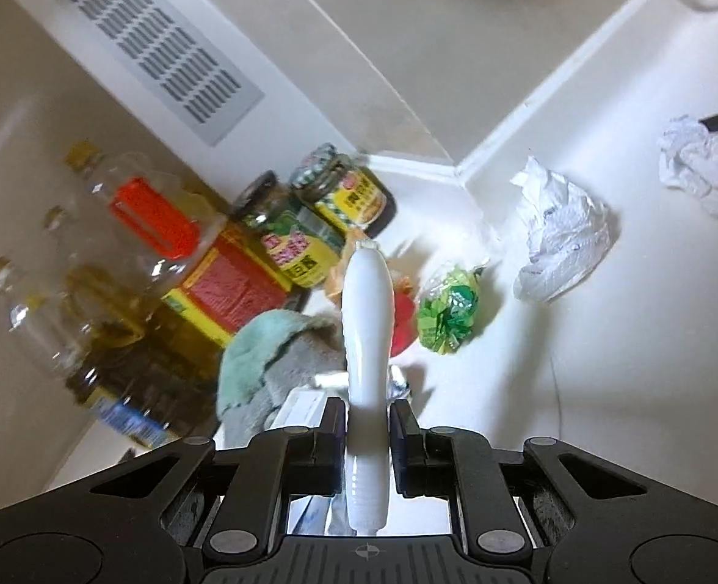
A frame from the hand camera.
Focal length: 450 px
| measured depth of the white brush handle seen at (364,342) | 4.8 inches |
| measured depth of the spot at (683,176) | 7.9 inches |
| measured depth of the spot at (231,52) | 17.1 inches |
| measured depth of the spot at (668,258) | 7.8 inches |
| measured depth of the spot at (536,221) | 9.9 inches |
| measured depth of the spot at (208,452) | 3.3 inches |
